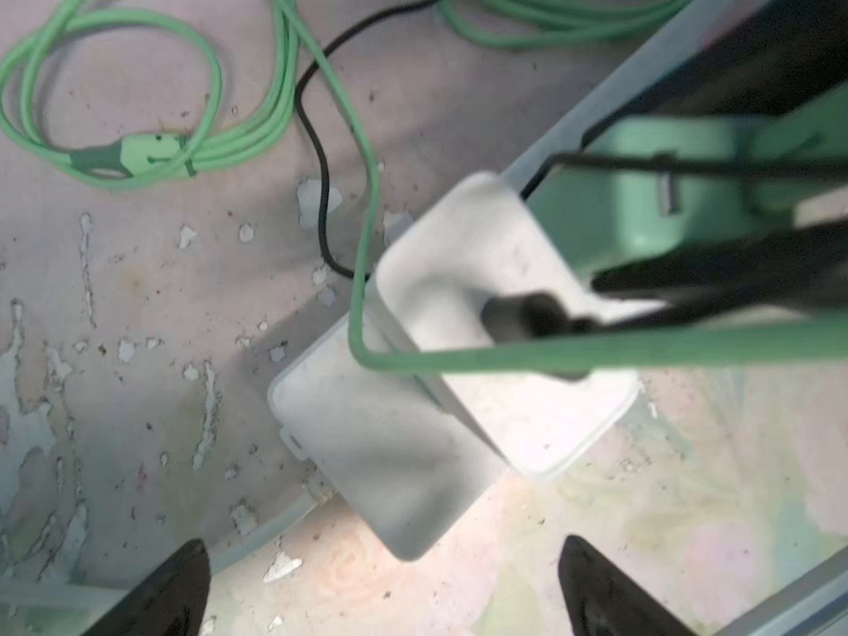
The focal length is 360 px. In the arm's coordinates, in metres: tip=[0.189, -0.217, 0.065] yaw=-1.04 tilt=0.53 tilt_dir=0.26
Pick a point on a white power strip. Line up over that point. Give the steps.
White power strip: pixel (370, 457)
Going straight down, the gripper lands at: (364, 510)
Error right in the picture: about 0.002 m
Error up in the picture: about 0.016 m
Picture right, in the arm's axes = (cos(yaw), sin(yaw)) = (cos(-1.04), sin(-1.04)) = (0.506, -0.862)
Picture up, in the arm's axes = (-sin(yaw), cos(yaw)) = (0.862, 0.506)
Move = error right * picture right + error up * picture up = 0.002 * (0.506, -0.862) + 0.016 * (0.862, 0.506) = (0.015, 0.006) m
Target = tip + move = (0.189, -0.217) + (0.015, 0.006) = (0.204, -0.211) m
Distance to move = sqrt(0.015^2 + 0.006^2) = 0.016 m
Lined up already (within 0.02 m)? 0.016 < 0.02, so yes
